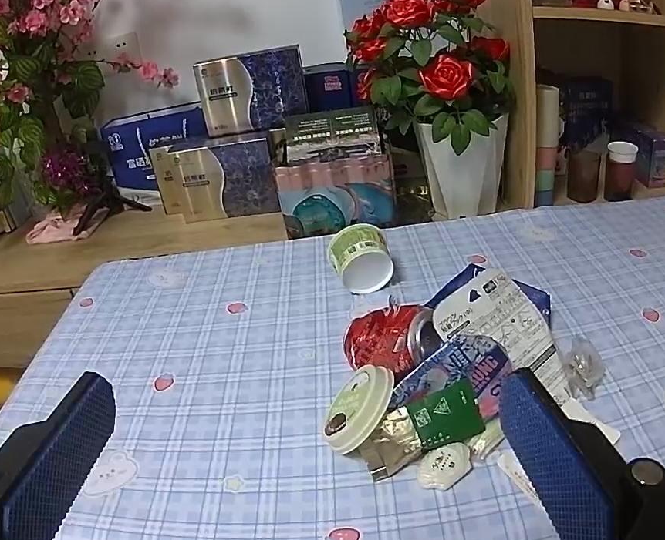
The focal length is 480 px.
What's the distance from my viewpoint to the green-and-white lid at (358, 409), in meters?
Roughly 0.389 m.
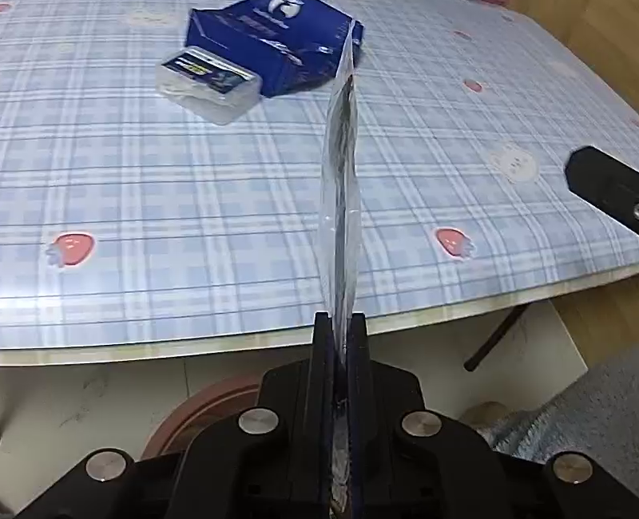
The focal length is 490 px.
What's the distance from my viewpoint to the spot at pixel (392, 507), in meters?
Roughly 0.070 m.
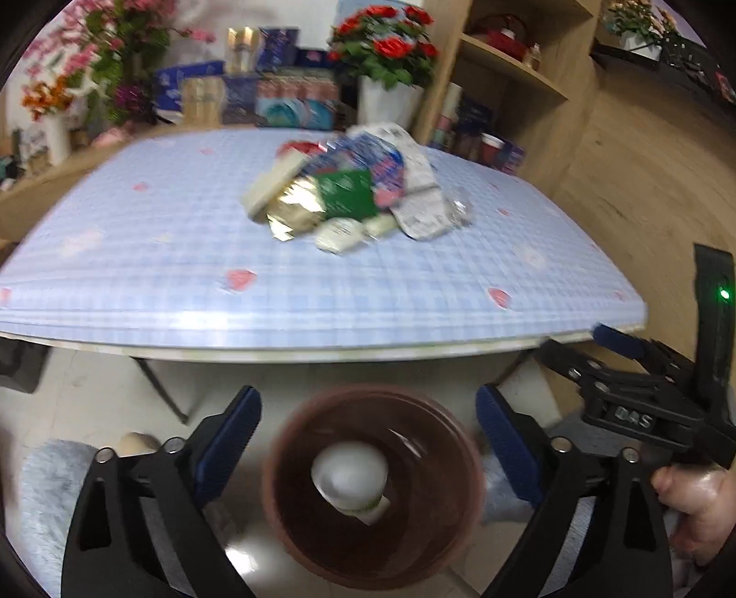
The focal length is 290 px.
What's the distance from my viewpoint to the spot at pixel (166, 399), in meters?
Roughly 0.438 m.
